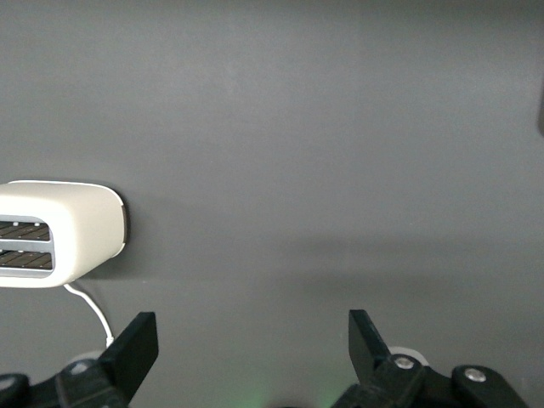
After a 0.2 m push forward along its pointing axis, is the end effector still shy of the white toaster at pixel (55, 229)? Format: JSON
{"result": true}
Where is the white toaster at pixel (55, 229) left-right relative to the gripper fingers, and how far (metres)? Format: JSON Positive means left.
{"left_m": 0.281}
